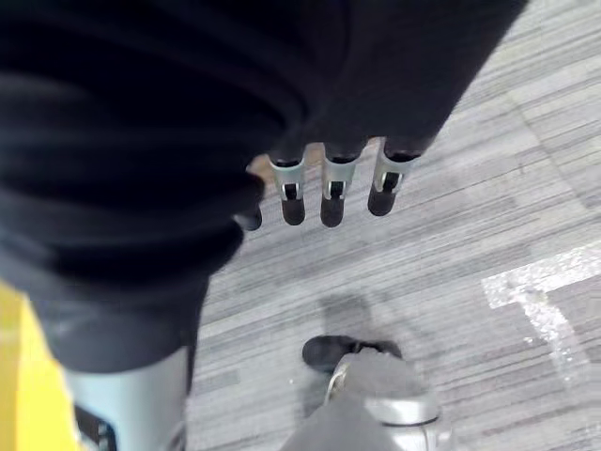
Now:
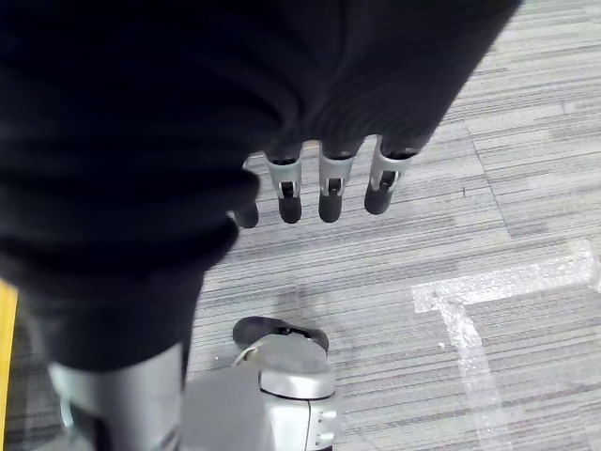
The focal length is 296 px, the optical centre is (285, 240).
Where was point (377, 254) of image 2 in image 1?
[436, 252]
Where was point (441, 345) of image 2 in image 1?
[528, 340]
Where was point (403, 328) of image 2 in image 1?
[480, 327]
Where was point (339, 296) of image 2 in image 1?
[404, 302]
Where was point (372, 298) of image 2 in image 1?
[439, 299]
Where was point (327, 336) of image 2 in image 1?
[399, 346]
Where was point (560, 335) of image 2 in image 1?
out of view
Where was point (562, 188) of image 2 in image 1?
out of view
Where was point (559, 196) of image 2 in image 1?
out of view
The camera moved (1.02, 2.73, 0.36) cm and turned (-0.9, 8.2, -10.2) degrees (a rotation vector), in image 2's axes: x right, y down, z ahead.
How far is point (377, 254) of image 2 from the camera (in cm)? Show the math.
Same point in image 1: (436, 252)
Lens distortion: small
With the camera's turn undone = (436, 252) rotated by (0.9, -8.2, 10.2) degrees = (382, 268)
Disparity in y = 268 - 254 = 14 px
Pixels from centre = 268 - 240 = 28 px
Depth = (focal length · move down - pixels from centre · move ahead) / disparity = (296 · 2.73 - 28 · 0.36) / 14 = (808.08 - 10.08) / 14 = 798 / 14 = 57.0 cm
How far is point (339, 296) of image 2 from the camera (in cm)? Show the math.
Same point in image 1: (404, 302)
Lens distortion: small
With the camera's turn undone = (404, 302) rotated by (0.9, -8.2, 10.2) degrees = (345, 310)
Disparity in y = 310 - 296 = 14 px
Pixels from centre = 310 - 240 = 70 px
Depth = (focal length · move down - pixels from centre · move ahead) / disparity = (296 · 2.73 - 70 · 0.36) / 14 = (808.08 - 25.2) / 14 = 782.88 / 14 = 55.9 cm
